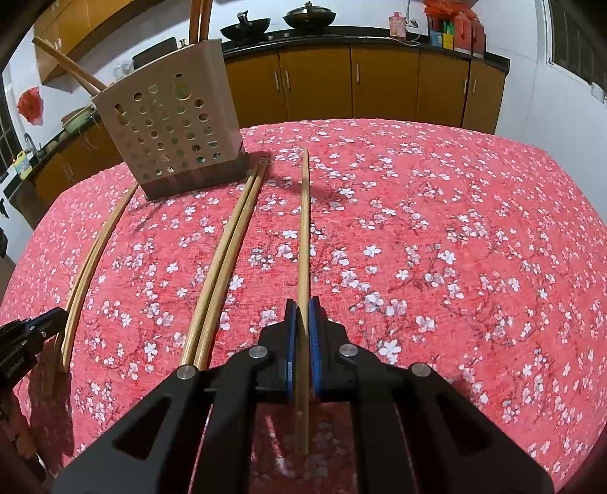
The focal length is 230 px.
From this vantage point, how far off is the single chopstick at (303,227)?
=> 16.8cm
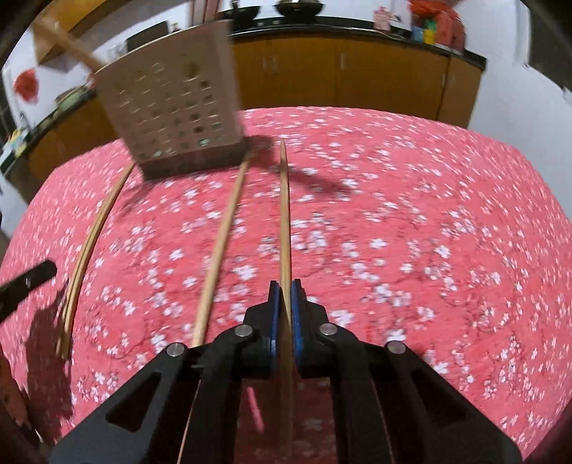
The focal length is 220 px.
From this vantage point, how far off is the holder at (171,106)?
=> 15.3cm
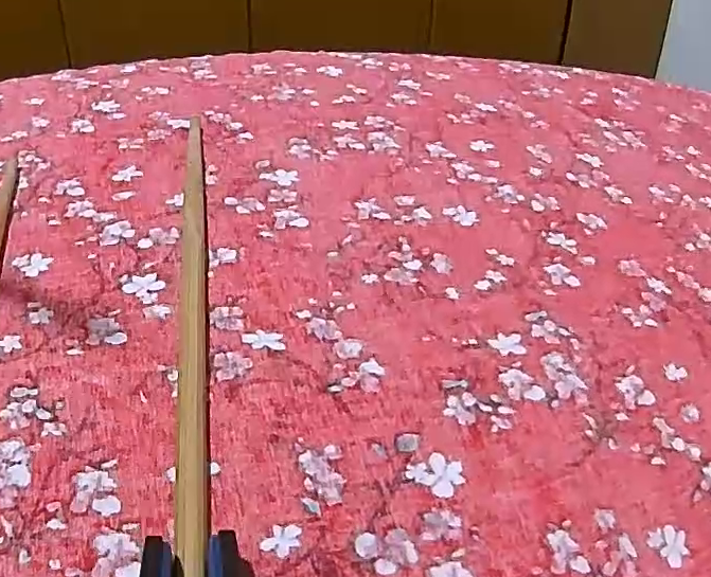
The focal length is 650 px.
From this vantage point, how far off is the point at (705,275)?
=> 23.0cm
